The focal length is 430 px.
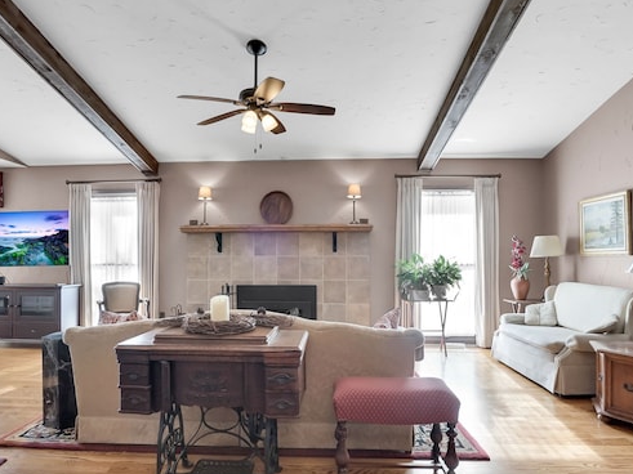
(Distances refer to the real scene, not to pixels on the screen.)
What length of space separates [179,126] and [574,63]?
397 cm

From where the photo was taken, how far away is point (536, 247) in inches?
198

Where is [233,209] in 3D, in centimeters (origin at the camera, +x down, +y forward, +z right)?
(-37, 581, -114)

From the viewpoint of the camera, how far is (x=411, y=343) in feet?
7.94

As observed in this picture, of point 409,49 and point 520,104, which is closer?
point 409,49

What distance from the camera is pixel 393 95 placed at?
4322 millimetres

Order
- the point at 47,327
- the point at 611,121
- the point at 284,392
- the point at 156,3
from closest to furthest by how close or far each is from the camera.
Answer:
the point at 284,392 < the point at 156,3 < the point at 611,121 < the point at 47,327

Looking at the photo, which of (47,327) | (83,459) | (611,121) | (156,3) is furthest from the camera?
(47,327)

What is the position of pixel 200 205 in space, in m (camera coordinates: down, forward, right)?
(-0.43, 5.84, -1.61)

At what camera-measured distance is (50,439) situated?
2584 millimetres

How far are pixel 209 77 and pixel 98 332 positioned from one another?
2.52 metres

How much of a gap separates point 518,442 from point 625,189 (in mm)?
2796

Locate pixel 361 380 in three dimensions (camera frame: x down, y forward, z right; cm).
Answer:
(77, 227, 24)

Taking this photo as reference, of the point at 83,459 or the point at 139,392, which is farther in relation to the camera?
the point at 83,459

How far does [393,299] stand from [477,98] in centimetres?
264

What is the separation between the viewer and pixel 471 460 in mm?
2434

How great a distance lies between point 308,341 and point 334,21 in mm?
2410

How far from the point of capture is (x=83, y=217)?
5789 millimetres

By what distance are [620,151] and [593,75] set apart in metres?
0.80

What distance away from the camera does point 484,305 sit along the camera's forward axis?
5.58 meters

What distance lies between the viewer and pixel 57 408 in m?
2.72

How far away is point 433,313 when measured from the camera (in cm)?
575

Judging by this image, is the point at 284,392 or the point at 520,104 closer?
the point at 284,392
